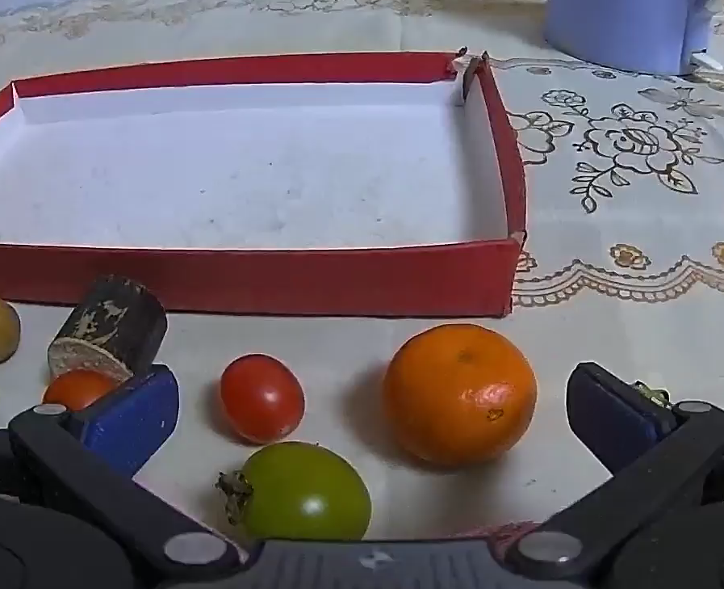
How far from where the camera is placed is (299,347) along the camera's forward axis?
218mm

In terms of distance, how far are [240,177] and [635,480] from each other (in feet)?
0.883

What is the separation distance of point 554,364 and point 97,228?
0.217 metres

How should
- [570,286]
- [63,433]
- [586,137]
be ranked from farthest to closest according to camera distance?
1. [586,137]
2. [570,286]
3. [63,433]

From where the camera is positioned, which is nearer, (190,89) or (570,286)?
(570,286)

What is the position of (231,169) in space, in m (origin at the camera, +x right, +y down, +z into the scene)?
(-0.070, -0.066, 0.314)

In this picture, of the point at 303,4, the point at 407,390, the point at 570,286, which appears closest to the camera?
the point at 407,390

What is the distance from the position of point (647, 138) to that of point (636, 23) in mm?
139

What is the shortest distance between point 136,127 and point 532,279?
262 mm

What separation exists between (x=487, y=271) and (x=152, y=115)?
0.264m

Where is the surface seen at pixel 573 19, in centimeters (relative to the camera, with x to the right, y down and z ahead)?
(17.2, -21.9, 43.2)

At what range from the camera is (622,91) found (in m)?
0.390

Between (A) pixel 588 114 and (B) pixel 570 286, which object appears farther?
(A) pixel 588 114

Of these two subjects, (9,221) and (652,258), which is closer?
(652,258)

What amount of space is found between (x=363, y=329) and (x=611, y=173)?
0.570 ft

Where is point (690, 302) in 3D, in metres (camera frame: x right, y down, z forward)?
(0.135, 0.006, 0.224)

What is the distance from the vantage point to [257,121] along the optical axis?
35.3cm

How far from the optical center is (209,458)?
18.1 centimetres

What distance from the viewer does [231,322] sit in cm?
22.9

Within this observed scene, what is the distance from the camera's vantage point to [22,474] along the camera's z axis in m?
0.081

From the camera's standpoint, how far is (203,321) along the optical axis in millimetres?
229

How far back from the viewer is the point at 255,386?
0.582ft

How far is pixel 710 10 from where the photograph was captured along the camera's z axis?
369 millimetres
